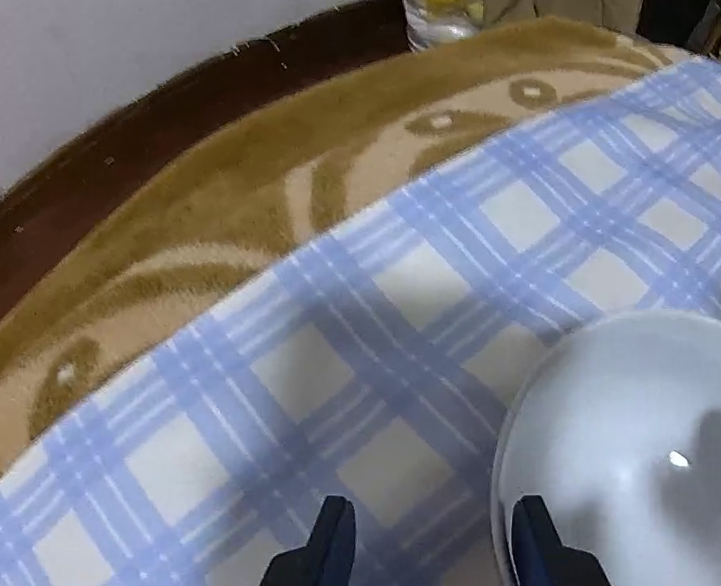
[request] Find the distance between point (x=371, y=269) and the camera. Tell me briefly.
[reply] 19.6 centimetres from the camera.
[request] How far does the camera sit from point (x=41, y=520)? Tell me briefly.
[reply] 14.5 centimetres from the camera.
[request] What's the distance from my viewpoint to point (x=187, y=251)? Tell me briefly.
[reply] 21.3 centimetres or so.
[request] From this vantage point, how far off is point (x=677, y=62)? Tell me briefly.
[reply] Roughly 30.8 centimetres.
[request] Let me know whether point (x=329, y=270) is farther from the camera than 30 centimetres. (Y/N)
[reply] N
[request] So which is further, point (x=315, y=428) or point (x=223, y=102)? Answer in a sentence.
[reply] The more distant is point (x=223, y=102).
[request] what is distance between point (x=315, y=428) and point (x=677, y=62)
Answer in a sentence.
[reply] It comes to 38.0 centimetres.
